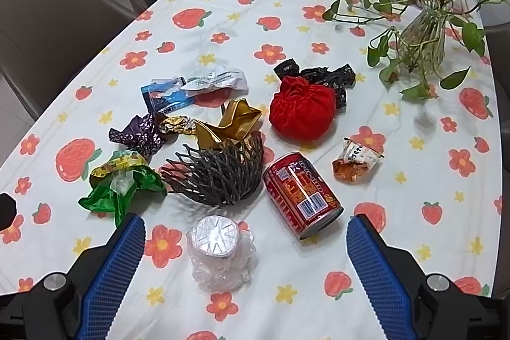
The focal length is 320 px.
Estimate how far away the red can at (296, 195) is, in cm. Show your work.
Physical span ~ 6.0 cm
Edges: (278, 208), (322, 179)
Apparent span = sqrt((322 - 278)**2 + (208 - 179)**2) = 53 px
Depth = focal length * physical span / apparent span = 320 * 6.0 / 53 = 36.2 cm
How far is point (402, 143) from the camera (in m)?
0.446
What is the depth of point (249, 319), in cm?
31.8
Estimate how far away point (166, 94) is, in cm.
50.9
